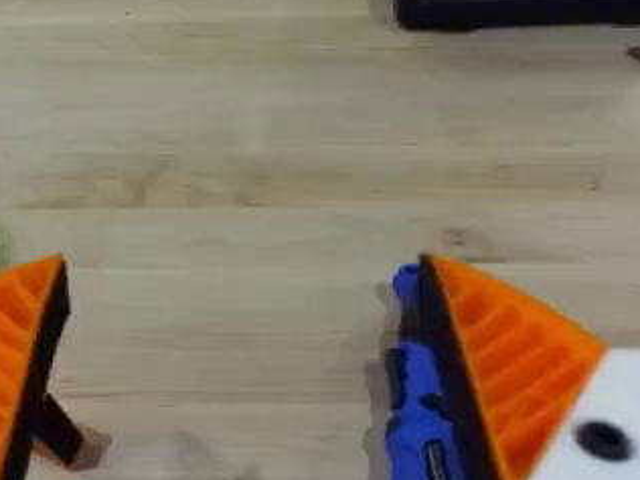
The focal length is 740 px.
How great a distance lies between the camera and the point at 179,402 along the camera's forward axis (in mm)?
433

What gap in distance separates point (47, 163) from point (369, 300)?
0.249m

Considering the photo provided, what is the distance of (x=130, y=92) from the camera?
553 millimetres

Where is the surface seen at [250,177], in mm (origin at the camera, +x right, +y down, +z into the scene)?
(-50, -44, 517)

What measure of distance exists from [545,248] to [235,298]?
0.666ft

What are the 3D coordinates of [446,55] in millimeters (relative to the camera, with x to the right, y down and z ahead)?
(96, -142, 583)

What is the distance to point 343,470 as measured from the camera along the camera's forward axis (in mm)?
419

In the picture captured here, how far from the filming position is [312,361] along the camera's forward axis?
0.451 metres

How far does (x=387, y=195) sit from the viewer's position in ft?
1.692

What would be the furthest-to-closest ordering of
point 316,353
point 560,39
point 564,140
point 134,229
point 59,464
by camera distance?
point 560,39 → point 564,140 → point 134,229 → point 316,353 → point 59,464

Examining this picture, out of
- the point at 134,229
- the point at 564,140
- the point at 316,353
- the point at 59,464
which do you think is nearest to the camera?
the point at 59,464

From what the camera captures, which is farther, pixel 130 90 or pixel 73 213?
pixel 130 90

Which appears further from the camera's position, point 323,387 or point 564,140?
point 564,140

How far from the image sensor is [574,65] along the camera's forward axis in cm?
58.3

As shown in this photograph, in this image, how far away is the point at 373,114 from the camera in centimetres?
55.1

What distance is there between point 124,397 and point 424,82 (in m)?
0.319

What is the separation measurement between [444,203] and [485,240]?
36 millimetres

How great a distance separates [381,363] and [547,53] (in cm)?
28.9

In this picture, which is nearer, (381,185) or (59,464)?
(59,464)

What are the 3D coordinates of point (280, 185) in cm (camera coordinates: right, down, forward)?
(-2.8, -3.8, 51.6)

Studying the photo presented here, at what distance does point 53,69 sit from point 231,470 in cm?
34.1

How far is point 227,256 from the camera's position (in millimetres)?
485

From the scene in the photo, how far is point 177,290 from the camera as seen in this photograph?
18.50 inches
